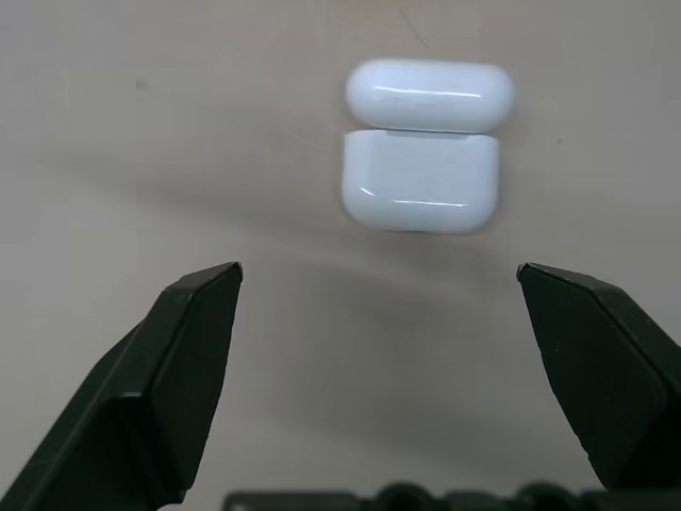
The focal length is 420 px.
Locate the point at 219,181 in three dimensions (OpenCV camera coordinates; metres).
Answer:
(-0.040, -0.025, 0.139)

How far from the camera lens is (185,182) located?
0.457ft

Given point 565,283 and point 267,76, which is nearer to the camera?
point 565,283

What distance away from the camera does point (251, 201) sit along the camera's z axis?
0.139 m

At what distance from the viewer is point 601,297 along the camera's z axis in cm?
7.5

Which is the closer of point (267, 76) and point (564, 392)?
point (564, 392)

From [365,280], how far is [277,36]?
0.089m

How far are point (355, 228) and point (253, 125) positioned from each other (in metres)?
0.049

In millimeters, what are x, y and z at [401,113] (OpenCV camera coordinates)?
(18, -43, 123)

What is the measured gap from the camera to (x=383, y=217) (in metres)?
0.130

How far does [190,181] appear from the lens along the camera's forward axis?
13.9 centimetres

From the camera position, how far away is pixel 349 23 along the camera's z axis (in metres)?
0.144

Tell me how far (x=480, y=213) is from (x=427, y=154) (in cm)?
2.4

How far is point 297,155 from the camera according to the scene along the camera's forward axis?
0.140m

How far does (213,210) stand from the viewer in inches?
5.44

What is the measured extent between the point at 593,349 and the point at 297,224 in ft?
0.299

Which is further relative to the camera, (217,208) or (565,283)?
(217,208)

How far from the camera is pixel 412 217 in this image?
12.9 cm

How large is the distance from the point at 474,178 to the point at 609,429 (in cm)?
7.8

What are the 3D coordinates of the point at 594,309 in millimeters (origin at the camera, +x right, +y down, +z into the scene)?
(45, 9, 74)

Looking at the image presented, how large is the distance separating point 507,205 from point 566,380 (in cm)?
6.9
